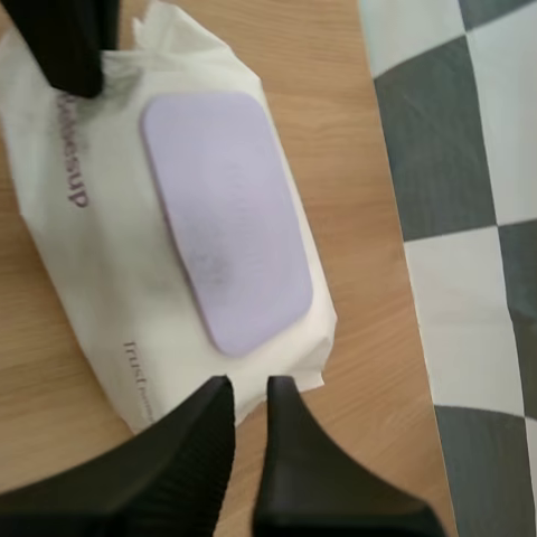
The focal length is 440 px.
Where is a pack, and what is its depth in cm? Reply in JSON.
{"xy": [109, 280], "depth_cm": 17.6}
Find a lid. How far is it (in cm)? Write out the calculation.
Position in the image: (225, 218)
Endpoints: (196, 93), (267, 340)
Apparent size = sqrt((267 - 196)^2 + (340 - 93)^2) = 257 px
Physical size: about 11.5 cm
Distance = focal length * physical size / apparent size = 440 * 11.5 / 257 = 19.7 cm
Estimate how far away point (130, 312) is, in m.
0.174
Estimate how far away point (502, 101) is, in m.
0.329
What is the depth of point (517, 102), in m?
0.320
